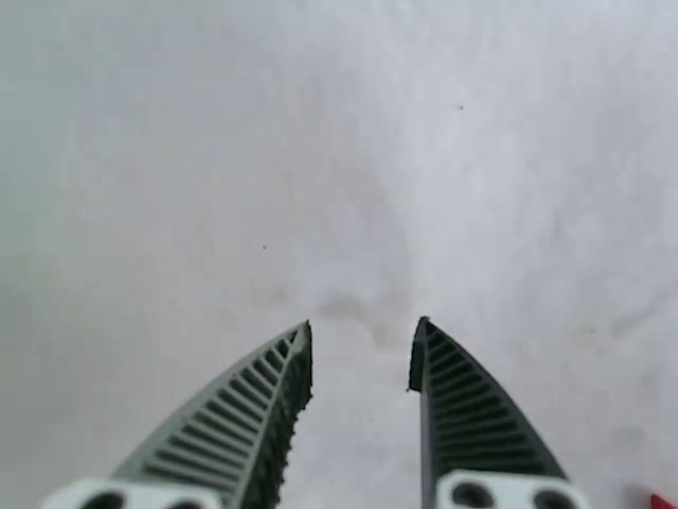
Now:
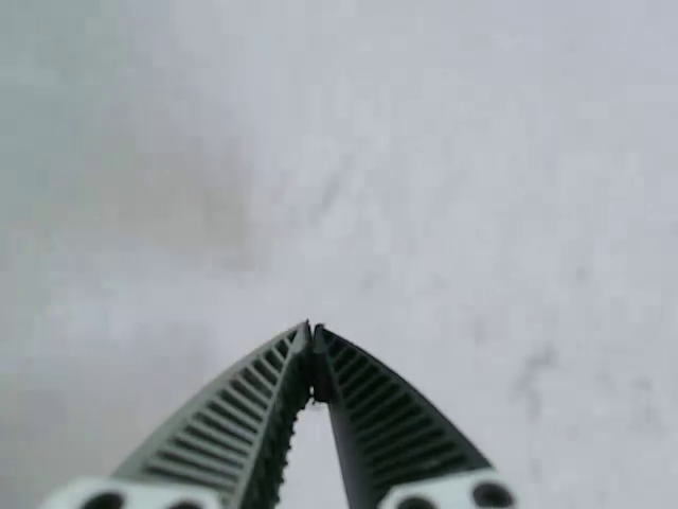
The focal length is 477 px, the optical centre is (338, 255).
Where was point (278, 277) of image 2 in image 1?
[521, 374]
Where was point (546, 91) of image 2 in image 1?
out of view
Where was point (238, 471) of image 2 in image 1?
on the gripper
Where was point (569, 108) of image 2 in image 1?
out of view
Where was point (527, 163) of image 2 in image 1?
out of view
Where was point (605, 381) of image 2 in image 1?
out of view
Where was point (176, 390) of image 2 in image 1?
[352, 451]
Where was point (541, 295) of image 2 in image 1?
out of view
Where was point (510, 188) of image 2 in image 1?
out of view
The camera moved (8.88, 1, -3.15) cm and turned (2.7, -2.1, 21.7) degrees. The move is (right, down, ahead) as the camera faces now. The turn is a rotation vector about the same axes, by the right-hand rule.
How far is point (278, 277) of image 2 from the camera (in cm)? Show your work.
In image 1: (521, 374)
Lens distortion: small
Corrected for the turn = (521, 374) rotated by (-2.7, 2.1, -21.7) degrees = (579, 318)
Disparity in x = 579 - 278 = 301 px
Pixels from centre = 579 - 338 = 241 px
Depth = (focal length · move right - pixels from centre · move ahead) / disparity = (477 · 8.88 - 241 · (-3.15)) / 301 = (4235.76 - (-759.15)) / 301 = 4994.91 / 301 = 16.6 cm
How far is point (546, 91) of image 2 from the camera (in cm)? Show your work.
In image 1: out of view, so can't triangulate
Estimated depth ≈ 16.3 cm
